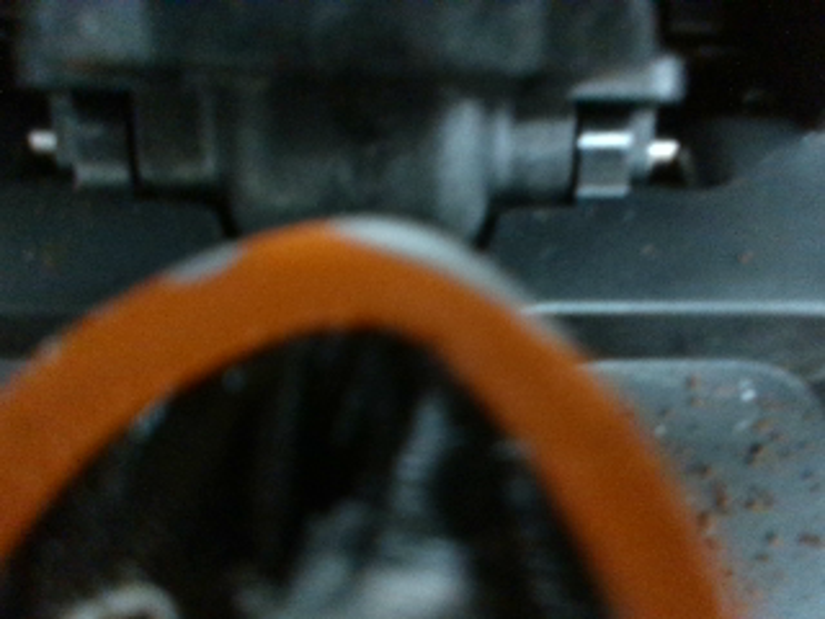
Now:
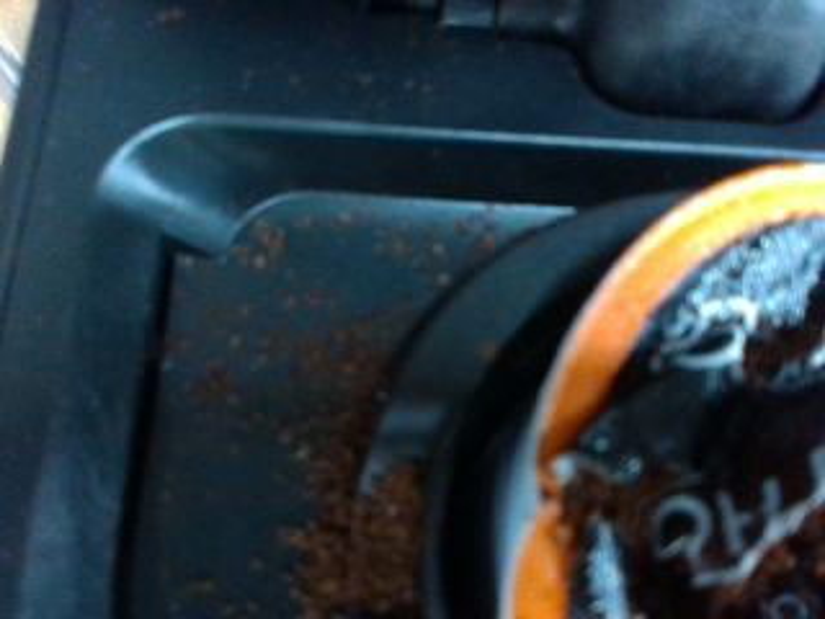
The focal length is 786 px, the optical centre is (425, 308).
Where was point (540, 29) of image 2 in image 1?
[186, 184]
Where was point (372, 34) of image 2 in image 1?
out of view
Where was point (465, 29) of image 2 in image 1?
[102, 188]
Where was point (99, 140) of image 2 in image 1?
out of view
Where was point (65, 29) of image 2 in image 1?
out of view
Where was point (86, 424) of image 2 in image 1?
out of view
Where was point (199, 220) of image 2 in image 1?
out of view
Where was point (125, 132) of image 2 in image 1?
out of view
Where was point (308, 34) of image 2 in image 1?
out of view
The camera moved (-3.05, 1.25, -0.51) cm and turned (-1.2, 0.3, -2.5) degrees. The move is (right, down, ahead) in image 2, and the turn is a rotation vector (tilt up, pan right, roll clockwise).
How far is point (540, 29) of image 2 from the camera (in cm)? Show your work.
Same point in image 1: (186, 184)
Lens distortion: small
Without the rotation = (186, 184) rotated by (1.2, -0.3, 2.5) degrees = (187, 156)
Parallax in x = 187 − 540 = -353 px
Pixels from centre = 187 − 425 = -238 px
Depth = (focal length × move right − pixels from centre × move ahead) / parallax = (786 × (-3.05) − (-238) × (-0.51)) / (-353) = (-2397.3 − 121.38) / (-353) = -2518.68 / (-353) = 7.1 cm
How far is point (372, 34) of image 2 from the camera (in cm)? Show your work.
Same point in image 1: out of view, so can't triangulate
Depth by eye ≈ 7.1 cm
